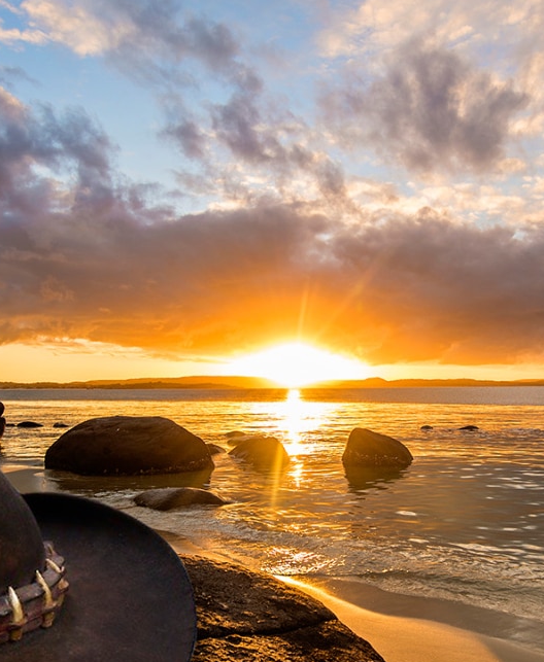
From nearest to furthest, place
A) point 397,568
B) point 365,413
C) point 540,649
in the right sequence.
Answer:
point 540,649 → point 397,568 → point 365,413

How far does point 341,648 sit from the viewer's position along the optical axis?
247 cm

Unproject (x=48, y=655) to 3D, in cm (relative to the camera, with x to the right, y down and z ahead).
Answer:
(-69, 101, 152)

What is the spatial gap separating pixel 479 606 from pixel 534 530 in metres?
4.02

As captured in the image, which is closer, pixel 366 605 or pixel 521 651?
pixel 521 651

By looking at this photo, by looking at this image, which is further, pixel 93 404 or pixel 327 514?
pixel 93 404

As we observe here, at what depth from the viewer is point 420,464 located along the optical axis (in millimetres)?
15823

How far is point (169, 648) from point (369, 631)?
284 centimetres

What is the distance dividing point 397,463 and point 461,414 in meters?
36.0

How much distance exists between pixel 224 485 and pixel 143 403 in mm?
63872

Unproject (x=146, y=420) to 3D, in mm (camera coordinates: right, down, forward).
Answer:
(-3745, 2803, 15151)

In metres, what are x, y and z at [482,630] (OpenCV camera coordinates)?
(1.88, 2.70, 4.17)

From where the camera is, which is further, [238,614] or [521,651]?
[521,651]

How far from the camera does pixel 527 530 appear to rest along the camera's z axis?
26.2ft

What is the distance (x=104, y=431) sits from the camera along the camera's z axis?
14635 millimetres

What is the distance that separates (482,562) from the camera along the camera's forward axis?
6.27 meters

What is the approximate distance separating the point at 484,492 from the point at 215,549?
7208 millimetres

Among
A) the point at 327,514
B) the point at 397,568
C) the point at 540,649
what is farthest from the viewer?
the point at 327,514

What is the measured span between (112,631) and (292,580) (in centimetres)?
445

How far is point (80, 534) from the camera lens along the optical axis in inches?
84.6

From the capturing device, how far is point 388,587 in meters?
5.33

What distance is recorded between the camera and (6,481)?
1856 millimetres

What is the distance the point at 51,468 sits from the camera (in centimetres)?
1501
